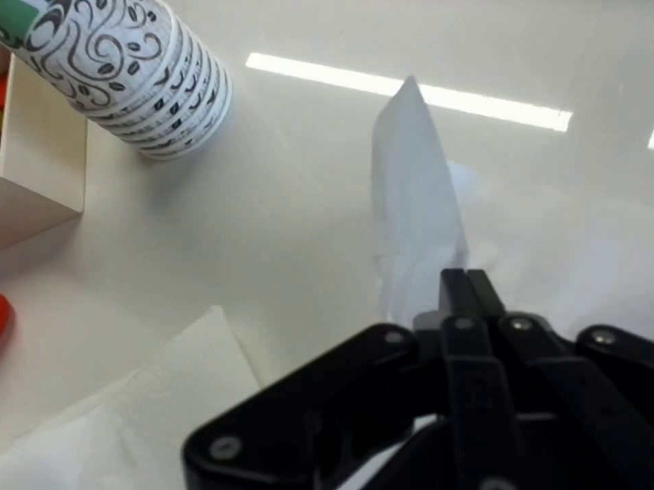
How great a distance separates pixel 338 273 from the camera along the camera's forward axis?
276mm

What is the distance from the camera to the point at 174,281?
0.326 metres

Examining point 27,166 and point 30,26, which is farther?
point 27,166

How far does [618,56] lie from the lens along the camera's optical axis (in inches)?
9.67

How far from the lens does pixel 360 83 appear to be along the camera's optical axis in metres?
0.313

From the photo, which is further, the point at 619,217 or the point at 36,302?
the point at 36,302

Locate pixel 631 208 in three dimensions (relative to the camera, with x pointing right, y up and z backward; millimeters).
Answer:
(141, 17, -220)

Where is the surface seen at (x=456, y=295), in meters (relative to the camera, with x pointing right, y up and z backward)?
(0.038, -0.015, -0.144)

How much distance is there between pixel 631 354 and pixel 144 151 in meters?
0.328

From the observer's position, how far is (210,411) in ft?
0.906

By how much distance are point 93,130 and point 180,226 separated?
13.8 cm

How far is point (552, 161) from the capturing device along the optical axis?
0.243 m

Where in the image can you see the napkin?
(412, 190)

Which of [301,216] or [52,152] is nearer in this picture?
[301,216]

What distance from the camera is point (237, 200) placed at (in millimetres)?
325

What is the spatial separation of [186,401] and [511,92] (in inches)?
9.73

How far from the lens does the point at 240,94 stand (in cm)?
35.6

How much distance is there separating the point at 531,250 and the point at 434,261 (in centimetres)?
7.9
